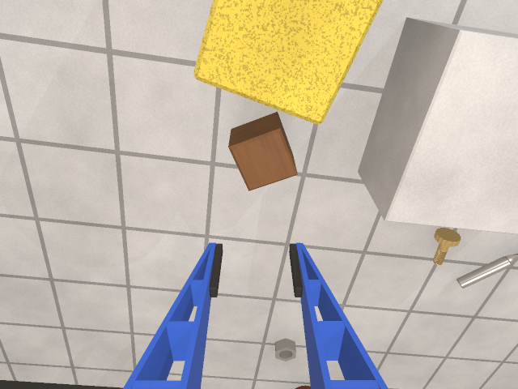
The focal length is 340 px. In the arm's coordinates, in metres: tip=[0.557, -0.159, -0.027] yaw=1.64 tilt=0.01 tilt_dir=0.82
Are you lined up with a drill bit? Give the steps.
Drill bit: pixel (487, 271)
Going straight down, the gripper lands at: (255, 179)
Gap right in the image ~ 0.158 m
Gap up in the image ~ -0.083 m
Image right, in the arm's axes = (cos(yaw), sin(yaw)) = (cos(1.64), sin(1.64)) = (-0.069, 0.998)
Image up, in the arm's axes = (-sin(yaw), cos(yaw)) = (-0.998, -0.069)
Move = gap right * image right + gap up * image up = 0.158 * (-0.069, 0.998) + (-0.083) * (-0.998, -0.069) = (0.072, 0.163) m
Goal = tip + move = (0.557, -0.159) + (0.072, 0.163) = (0.629, 0.004) m
Distance to move = sqrt(0.072**2 + 0.163**2) = 0.178 m
Lined up (within 0.02 m)? 0.178 >= 0.02, so no
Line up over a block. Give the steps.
Block: pixel (262, 151)
Going straight down, the gripper lands at: (255, 179)
Gap right in the image ~ 0.004 m
Gap up in the image ~ 0.015 m
Image right, in the arm's axes = (cos(yaw), sin(yaw)) = (cos(1.64), sin(1.64)) = (-0.069, 0.998)
Image up, in the arm's axes = (-sin(yaw), cos(yaw)) = (-0.998, -0.069)
Move = gap right * image right + gap up * image up = 0.004 * (-0.069, 0.998) + 0.015 * (-0.998, -0.069) = (-0.015, 0.003) m
Goal = tip + move = (0.557, -0.159) + (-0.015, 0.003) = (0.542, -0.156) m
Distance to move = sqrt((-0.015)**2 + 0.003**2) = 0.015 m
Lined up already (within 0.02 m)? 0.015 < 0.02, so yes
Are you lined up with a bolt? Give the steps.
Bolt: pixel (445, 241)
Going straight down, the gripper lands at: (255, 179)
Gap right in the image ~ 0.117 m
Gap up in the image ~ -0.052 m
Image right, in the arm's axes = (cos(yaw), sin(yaw)) = (cos(1.64), sin(1.64)) = (-0.069, 0.998)
Image up, in the arm's axes = (-sin(yaw), cos(yaw)) = (-0.998, -0.069)
Move = gap right * image right + gap up * image up = 0.117 * (-0.069, 0.998) + (-0.052) * (-0.998, -0.069) = (0.044, 0.120) m
Goal = tip + move = (0.557, -0.159) + (0.044, 0.120) = (0.601, -0.039) m
Distance to move = sqrt(0.044**2 + 0.120**2) = 0.128 m
Lined up (within 0.02 m)? 0.128 >= 0.02, so no
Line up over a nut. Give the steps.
Nut: pixel (285, 349)
Going straight down, the gripper lands at: (255, 179)
Gap right in the image ~ 0.024 m
Gap up in the image ~ -0.164 m
Image right, in the arm's axes = (cos(yaw), sin(yaw)) = (cos(1.64), sin(1.64)) = (-0.069, 0.998)
Image up, in the arm's axes = (-sin(yaw), cos(yaw)) = (-0.998, -0.069)
Move = gap right * image right + gap up * image up = 0.024 * (-0.069, 0.998) + (-0.164) * (-0.998, -0.069) = (0.162, 0.035) m
Goal = tip + move = (0.557, -0.159) + (0.162, 0.035) = (0.719, -0.124) m
Distance to move = sqrt(0.162**2 + 0.035**2) = 0.166 m
Lined up already (within 0.02 m)? 0.166 >= 0.02, so no
